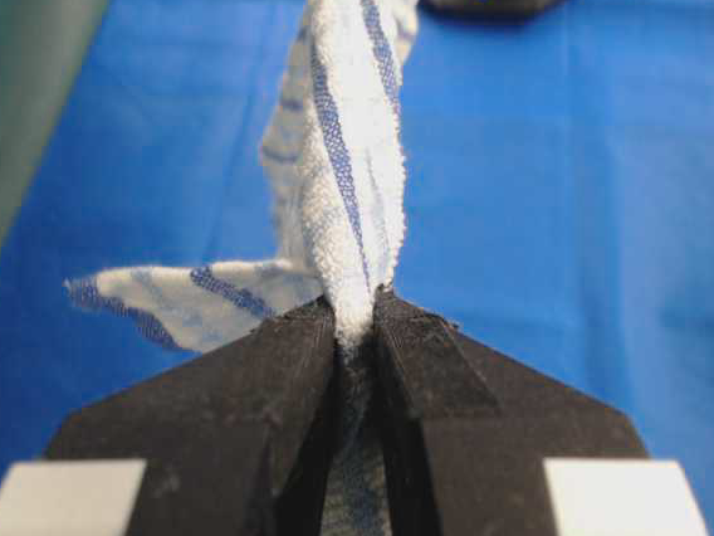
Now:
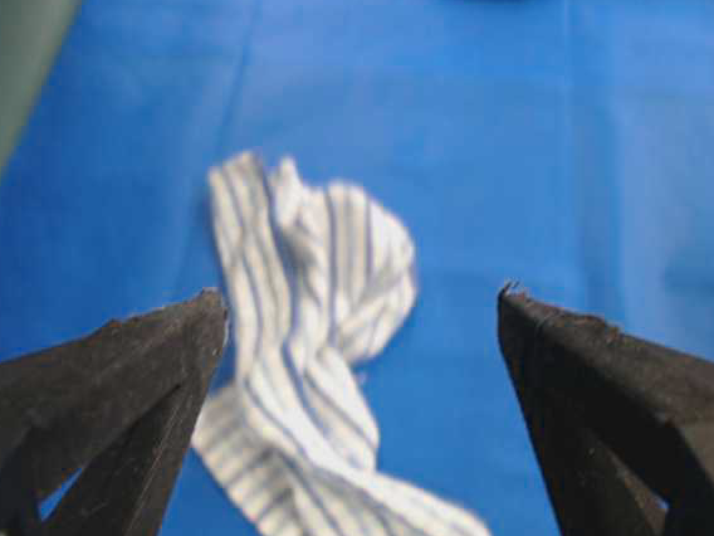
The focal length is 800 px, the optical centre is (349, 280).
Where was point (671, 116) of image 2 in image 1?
[671, 154]
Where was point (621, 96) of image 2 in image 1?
[621, 134]
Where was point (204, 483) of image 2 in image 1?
hidden
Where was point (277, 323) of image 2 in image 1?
hidden
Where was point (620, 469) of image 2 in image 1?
on the gripper
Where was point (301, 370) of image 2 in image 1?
hidden
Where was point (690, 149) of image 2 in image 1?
[689, 186]
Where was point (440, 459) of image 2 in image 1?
hidden
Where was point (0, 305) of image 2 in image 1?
[14, 343]
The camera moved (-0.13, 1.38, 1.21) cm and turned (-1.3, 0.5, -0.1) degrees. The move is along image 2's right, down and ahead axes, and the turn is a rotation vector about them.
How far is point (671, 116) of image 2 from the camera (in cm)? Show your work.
Same point in image 1: (671, 154)
Lens distortion: small
Without the rotation = (671, 154) rotated by (1.3, -0.5, 0.1) degrees = (664, 136)
Shift in y = 136 - 116 = 20 px
Pixels from centre = 136 - 280 = -144 px
Depth = (focal length * move down - pixels from centre * move ahead) / shift = (800 * 1.38 - (-144) * 1.21) / 20 = (1104 - (-174.24)) / 20 = 1278.24 / 20 = 63.9 cm
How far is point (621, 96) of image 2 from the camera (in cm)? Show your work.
Same point in image 1: (621, 134)
Lens distortion: small
Without the rotation = (621, 134) rotated by (1.3, -0.5, 0.1) degrees = (615, 116)
Shift in y = 116 - 96 = 20 px
Pixels from centre = 116 - 280 = -164 px
Depth = (focal length * move down - pixels from centre * move ahead) / shift = (800 * 1.38 - (-164) * 1.21) / 20 = (1104 - (-198.44)) / 20 = 1302.44 / 20 = 65.1 cm
